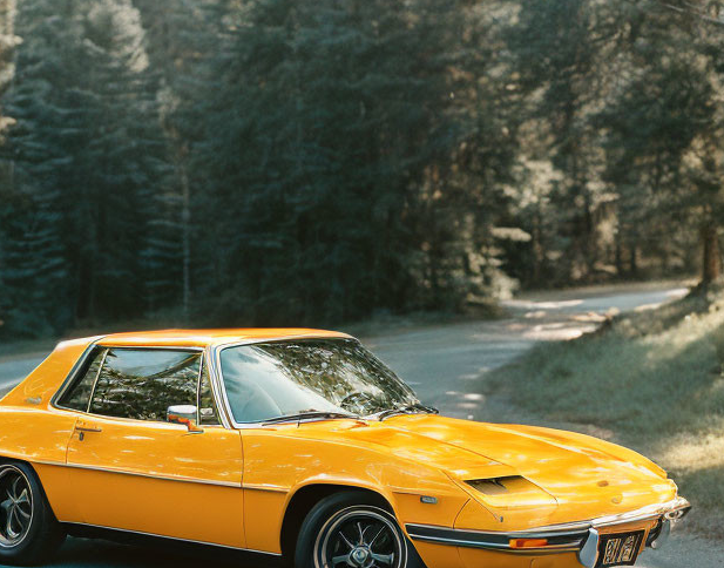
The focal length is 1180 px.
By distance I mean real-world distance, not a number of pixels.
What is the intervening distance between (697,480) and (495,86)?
95.4 feet

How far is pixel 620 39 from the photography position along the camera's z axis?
85.9ft

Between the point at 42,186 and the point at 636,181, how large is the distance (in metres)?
31.0

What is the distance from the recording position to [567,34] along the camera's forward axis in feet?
82.6

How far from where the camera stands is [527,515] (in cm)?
569

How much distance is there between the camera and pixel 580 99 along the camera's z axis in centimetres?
2949

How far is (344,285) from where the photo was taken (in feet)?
139

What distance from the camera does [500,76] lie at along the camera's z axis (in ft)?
122

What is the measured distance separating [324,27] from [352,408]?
109 feet

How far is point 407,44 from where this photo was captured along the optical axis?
128 feet

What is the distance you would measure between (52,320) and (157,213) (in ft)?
23.2

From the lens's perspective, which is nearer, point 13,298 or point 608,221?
point 13,298

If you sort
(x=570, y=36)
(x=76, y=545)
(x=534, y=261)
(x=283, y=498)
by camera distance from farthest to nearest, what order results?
(x=534, y=261) → (x=570, y=36) → (x=76, y=545) → (x=283, y=498)

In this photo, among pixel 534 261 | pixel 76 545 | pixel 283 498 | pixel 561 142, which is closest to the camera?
pixel 283 498

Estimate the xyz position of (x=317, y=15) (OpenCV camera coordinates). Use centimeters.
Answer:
(-147, -885, 3928)

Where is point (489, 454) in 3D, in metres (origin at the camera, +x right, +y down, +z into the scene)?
(0.68, 0.91, 6.26)

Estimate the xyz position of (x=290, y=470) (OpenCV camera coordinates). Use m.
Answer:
(-0.38, 0.99, 6.27)

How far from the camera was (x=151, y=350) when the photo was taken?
24.2 ft

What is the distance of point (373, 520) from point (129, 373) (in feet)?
6.89

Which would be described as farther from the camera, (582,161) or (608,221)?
(608,221)

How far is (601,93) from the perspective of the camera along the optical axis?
92.0 feet

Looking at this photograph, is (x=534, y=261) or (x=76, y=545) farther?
(x=534, y=261)

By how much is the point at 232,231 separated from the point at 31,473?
123ft
